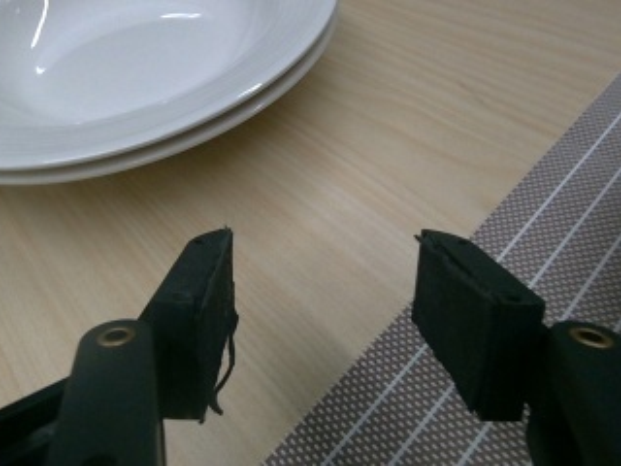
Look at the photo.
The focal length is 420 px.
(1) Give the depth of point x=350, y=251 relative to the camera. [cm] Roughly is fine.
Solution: 16
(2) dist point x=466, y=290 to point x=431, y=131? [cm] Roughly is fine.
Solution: 13
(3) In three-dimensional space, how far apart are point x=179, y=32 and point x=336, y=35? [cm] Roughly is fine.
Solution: 9
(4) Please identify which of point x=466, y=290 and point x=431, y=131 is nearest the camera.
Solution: point x=466, y=290
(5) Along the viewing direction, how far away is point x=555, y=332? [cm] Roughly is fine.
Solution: 7
